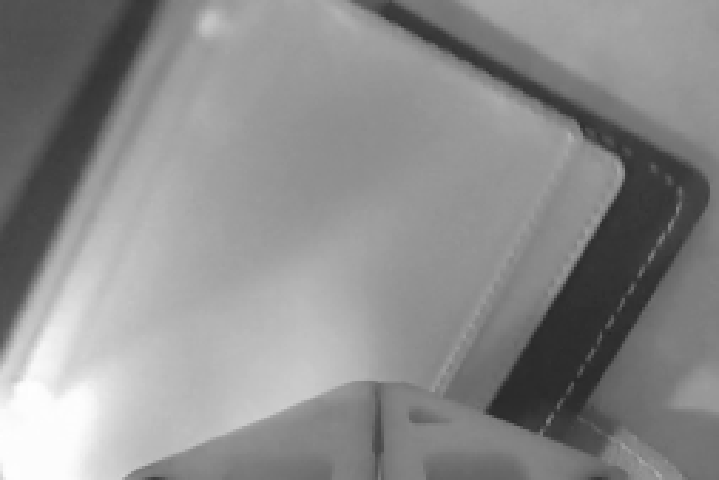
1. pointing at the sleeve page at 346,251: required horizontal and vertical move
6 millimetres left, then 15 millimetres up
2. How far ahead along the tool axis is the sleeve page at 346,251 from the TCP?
approximately 21 millimetres
